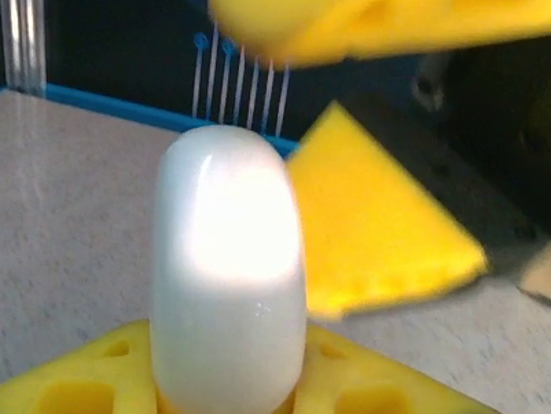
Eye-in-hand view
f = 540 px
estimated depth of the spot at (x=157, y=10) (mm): 617
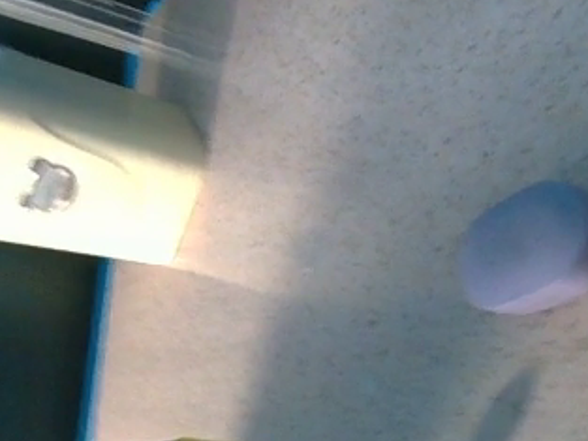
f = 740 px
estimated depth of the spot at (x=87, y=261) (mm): 840
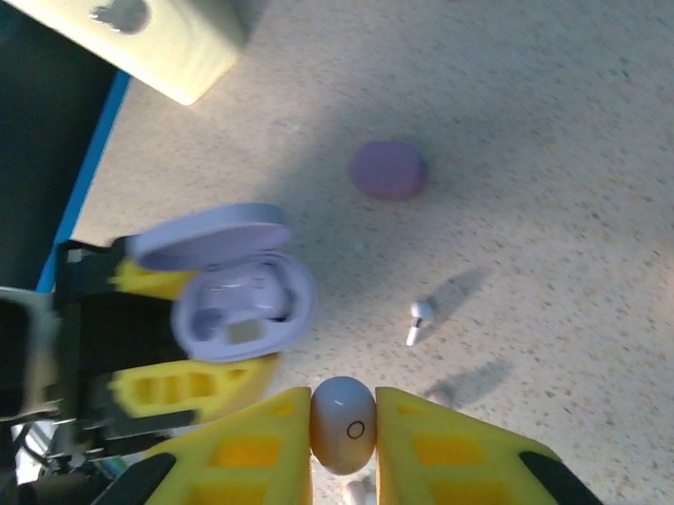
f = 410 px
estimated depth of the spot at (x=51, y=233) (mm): 625
